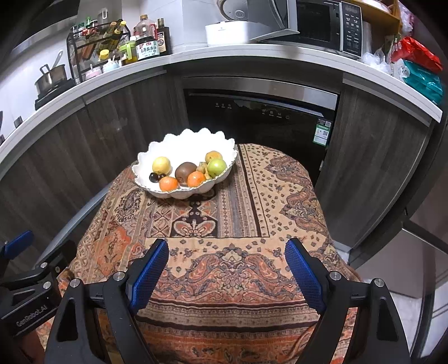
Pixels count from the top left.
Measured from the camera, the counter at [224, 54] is 41.7 cm away.
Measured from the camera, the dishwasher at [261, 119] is 55.6 cm away.
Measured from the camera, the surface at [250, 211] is 37.9 cm away.
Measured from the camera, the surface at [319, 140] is 47.5 cm away.
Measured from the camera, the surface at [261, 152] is 53.4 cm away.
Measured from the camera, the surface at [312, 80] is 36.4 cm away.
